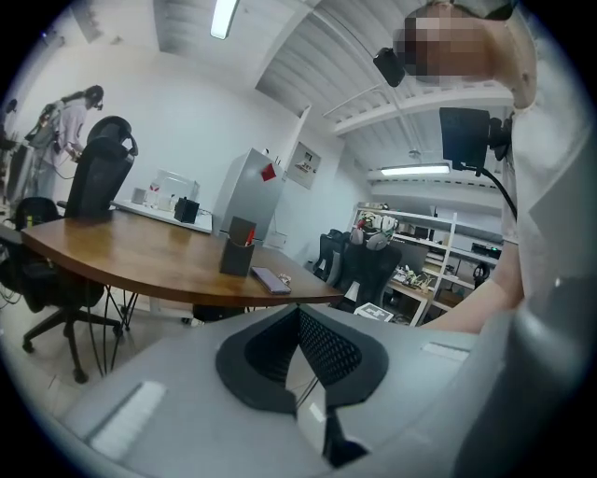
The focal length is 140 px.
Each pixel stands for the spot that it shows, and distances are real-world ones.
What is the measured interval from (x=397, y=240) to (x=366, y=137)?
2018 mm

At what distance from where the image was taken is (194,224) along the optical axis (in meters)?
0.688

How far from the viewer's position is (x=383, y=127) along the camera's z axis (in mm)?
1775

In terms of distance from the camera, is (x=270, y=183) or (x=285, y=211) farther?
(x=285, y=211)

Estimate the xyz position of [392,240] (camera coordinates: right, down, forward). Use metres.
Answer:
(1.555, 0.078, 2.080)

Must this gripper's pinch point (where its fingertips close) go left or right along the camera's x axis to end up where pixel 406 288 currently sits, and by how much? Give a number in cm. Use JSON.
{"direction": "right", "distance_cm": 111.1}

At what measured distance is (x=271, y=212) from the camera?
1556 mm

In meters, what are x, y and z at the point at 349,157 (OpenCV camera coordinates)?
(1.118, -1.719, 2.756)

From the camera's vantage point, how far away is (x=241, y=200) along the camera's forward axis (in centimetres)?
127.5

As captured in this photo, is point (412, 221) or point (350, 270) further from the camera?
point (412, 221)

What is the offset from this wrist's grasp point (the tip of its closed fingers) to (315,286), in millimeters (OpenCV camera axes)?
(60, 143, 417)

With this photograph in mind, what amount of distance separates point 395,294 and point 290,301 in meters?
2.764

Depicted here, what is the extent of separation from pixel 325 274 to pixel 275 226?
3.275 ft

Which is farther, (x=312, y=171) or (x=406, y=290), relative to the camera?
(x=312, y=171)

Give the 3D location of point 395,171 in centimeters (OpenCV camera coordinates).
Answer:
(176.0, -116.2, 211.3)

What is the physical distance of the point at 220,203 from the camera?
1425 mm

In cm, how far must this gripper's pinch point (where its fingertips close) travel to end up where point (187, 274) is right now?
32.2

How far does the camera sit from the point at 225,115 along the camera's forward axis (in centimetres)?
140.7

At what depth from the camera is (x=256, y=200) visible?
1377 mm

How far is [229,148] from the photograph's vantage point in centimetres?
157.1

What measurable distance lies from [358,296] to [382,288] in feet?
0.763

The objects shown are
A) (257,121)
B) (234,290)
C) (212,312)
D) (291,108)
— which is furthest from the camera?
(291,108)

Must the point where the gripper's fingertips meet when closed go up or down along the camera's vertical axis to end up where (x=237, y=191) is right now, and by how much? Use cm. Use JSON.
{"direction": "up", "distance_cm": 46.4}

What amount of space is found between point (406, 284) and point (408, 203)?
8.890ft

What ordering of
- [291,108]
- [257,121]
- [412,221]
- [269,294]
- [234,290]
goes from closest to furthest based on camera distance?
[234,290], [269,294], [257,121], [291,108], [412,221]

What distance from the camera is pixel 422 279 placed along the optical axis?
140.5 centimetres

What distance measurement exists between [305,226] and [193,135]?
205.7cm
